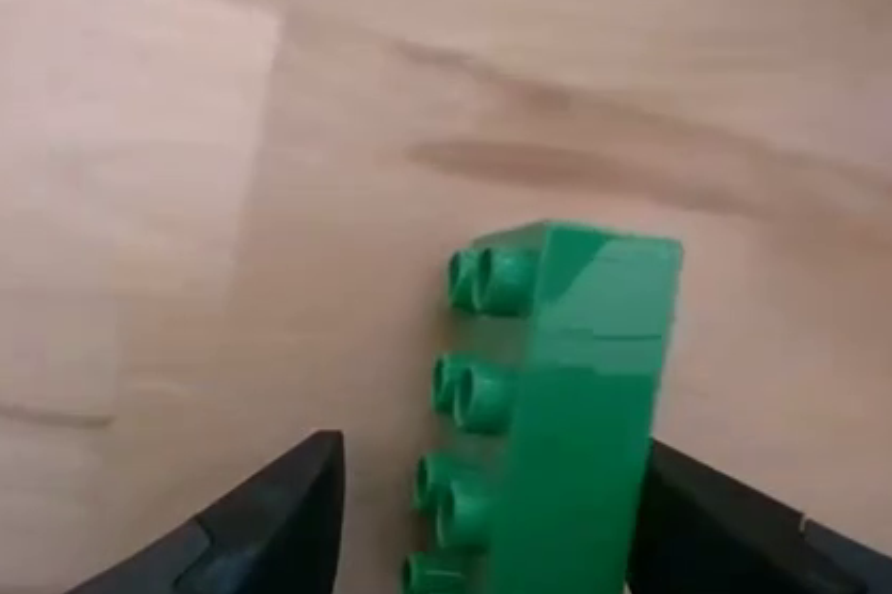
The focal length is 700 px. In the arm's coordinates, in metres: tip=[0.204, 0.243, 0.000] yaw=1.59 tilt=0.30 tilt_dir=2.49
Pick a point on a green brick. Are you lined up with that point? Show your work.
Green brick: pixel (562, 460)
Where the gripper would land: (494, 463)
Gap right in the image ≈ 0.002 m
Gap up in the image ≈ 0.006 m
Image right, in the arm's axes = (cos(yaw), sin(yaw)) = (cos(1.59), sin(1.59)) = (-0.019, 1.000)
Image up, in the arm's axes = (-sin(yaw), cos(yaw)) = (-1.000, -0.019)
Move = gap right × image right + gap up × image up = 0.002 × (-0.019, 1.000) + 0.006 × (-1.000, -0.019) = (-0.006, 0.002) m
New position = tip + move = (0.204, 0.243) + (-0.006, 0.002) = (0.198, 0.245) m
Length of the move = √((-0.006)² + 0.002²) = 0.006 m
Lined up (within 0.02 m)? 0.006 < 0.02, so yes
